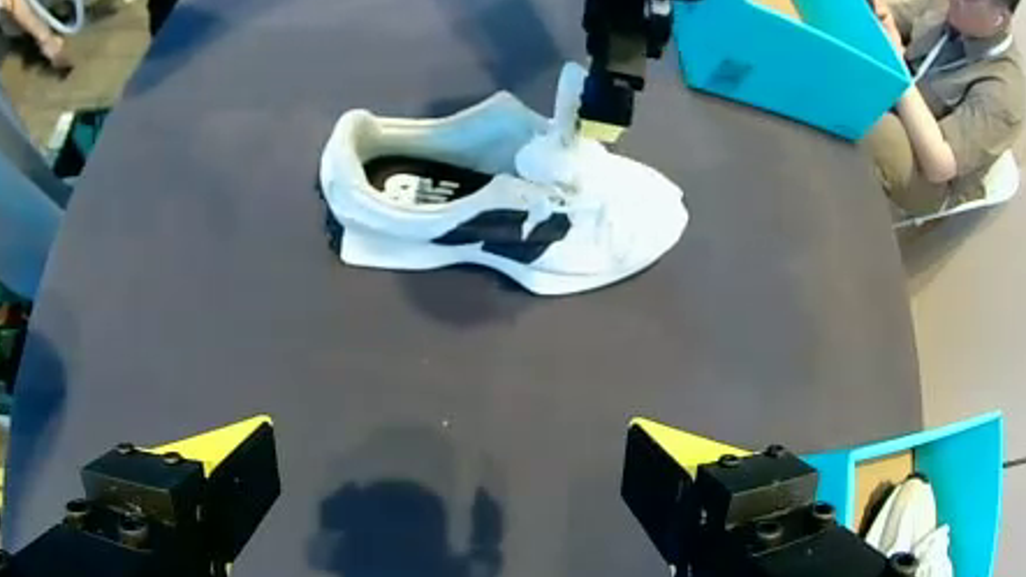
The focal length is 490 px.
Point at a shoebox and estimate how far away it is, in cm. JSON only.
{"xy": [818, 63], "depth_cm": 40.8}
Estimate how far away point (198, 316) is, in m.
0.36
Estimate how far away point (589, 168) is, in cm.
33.0
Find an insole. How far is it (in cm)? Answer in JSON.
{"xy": [406, 179], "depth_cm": 36.7}
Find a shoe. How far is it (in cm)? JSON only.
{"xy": [499, 188], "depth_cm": 30.4}
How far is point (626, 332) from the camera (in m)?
0.38
